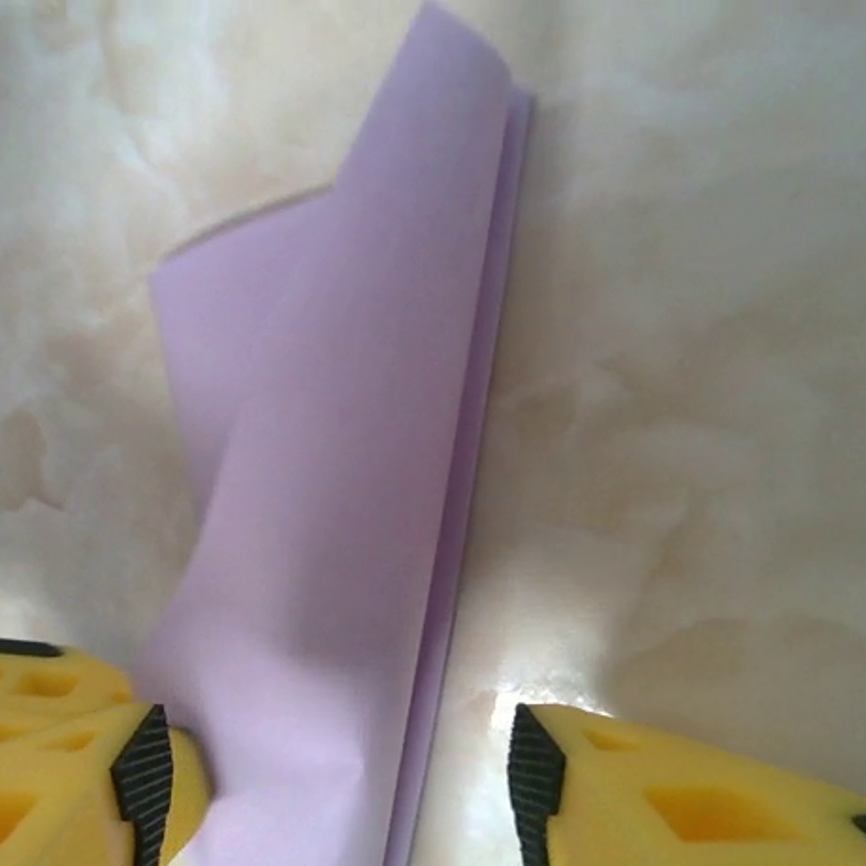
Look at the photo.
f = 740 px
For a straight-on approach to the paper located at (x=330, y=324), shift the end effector 2 millimetres left and 42 millimetres up.
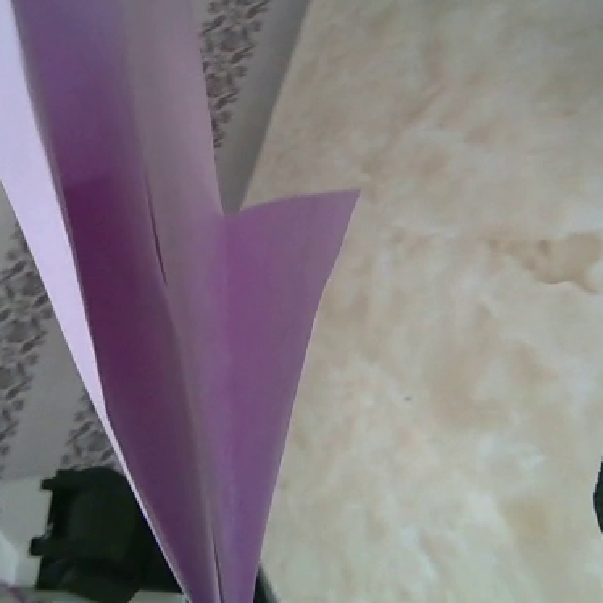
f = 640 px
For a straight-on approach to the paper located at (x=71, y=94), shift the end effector 44 millimetres left and 43 millimetres up.
